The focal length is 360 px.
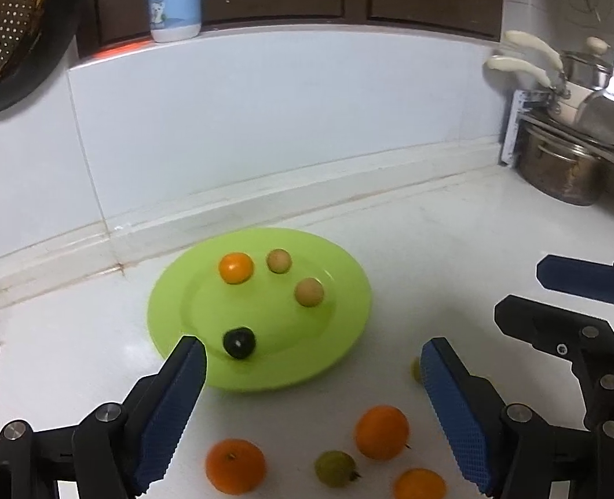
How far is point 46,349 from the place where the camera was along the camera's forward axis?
29.7 centimetres

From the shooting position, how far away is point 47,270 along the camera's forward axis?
359 millimetres

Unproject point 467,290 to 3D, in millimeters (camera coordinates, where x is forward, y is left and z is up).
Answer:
(367, -179, -46)

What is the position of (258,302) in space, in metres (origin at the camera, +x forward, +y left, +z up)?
(0.353, 0.049, -0.053)

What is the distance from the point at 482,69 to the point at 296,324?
540 mm

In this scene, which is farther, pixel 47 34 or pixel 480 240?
pixel 480 240

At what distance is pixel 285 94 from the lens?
40.5 cm

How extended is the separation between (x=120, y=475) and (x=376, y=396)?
0.25m

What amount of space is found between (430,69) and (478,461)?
1.797 feet

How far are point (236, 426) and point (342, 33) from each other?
443 millimetres

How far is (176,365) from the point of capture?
0.09 meters

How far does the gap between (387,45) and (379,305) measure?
346 millimetres

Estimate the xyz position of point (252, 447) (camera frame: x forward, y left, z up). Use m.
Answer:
(0.212, 0.037, -0.134)

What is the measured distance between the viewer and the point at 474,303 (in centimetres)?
34.9

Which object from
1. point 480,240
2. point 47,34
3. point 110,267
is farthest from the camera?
point 480,240

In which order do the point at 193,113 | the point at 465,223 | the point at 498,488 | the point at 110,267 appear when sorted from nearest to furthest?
the point at 498,488 → the point at 193,113 → the point at 110,267 → the point at 465,223

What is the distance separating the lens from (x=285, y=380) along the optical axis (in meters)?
0.27

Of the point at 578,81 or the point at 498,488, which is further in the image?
the point at 578,81

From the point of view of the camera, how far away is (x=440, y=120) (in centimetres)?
54.3

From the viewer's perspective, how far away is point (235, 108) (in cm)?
38.8

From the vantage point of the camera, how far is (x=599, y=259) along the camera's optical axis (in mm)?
400

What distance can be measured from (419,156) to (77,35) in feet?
1.74

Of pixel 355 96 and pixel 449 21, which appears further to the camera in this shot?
pixel 449 21
